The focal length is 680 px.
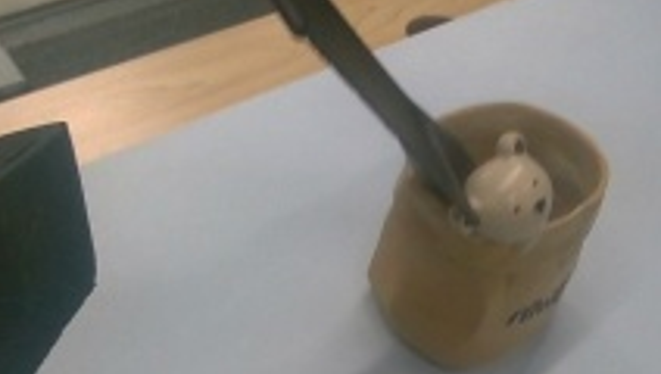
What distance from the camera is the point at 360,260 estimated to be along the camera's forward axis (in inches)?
12.11

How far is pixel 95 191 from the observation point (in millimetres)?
332

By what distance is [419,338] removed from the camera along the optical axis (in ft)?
0.852

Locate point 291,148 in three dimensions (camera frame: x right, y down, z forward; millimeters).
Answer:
(-20, -20, 361)

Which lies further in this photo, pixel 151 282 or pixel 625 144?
pixel 625 144

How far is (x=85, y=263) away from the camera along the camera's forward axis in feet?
0.293

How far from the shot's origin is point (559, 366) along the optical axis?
0.270 metres

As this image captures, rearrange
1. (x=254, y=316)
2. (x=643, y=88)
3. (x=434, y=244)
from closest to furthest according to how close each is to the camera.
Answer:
(x=434, y=244), (x=254, y=316), (x=643, y=88)

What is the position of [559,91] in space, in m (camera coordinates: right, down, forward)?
(0.142, -0.059, 0.411)

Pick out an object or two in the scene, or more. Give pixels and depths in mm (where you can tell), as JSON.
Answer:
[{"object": "dark flat-handled utensil", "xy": [344, 48]}, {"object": "cup", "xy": [491, 254], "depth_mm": 218}]

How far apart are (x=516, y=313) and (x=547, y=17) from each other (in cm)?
29.9

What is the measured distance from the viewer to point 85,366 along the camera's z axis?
0.867ft

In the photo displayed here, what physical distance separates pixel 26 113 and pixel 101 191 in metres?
0.106

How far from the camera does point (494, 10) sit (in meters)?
0.476

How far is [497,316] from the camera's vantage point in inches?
9.52

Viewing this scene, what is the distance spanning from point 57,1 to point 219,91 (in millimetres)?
1394

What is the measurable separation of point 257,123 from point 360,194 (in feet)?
0.250

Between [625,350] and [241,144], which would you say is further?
[241,144]
